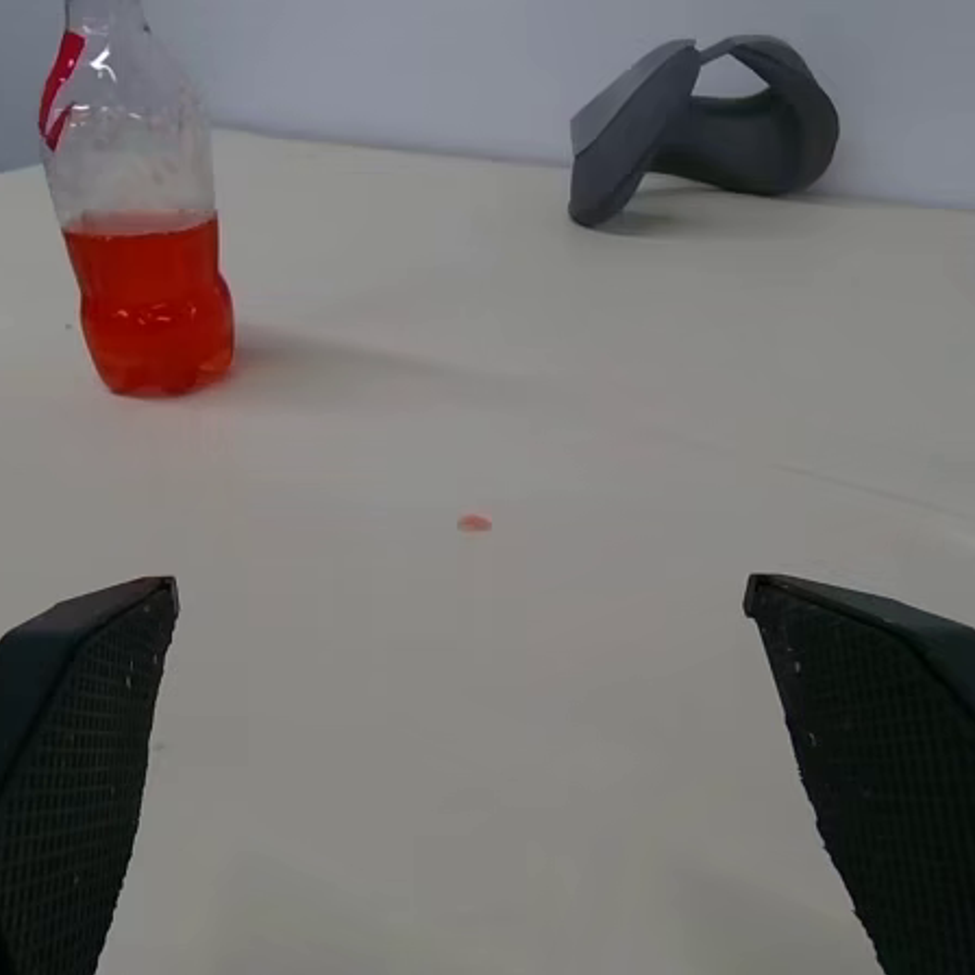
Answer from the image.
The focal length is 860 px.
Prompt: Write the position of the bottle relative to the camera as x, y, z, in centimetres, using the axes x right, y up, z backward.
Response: (-8.4, 13.0, -28.9)

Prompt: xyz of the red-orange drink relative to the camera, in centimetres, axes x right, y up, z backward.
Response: (-8.1, 7.8, -32.2)

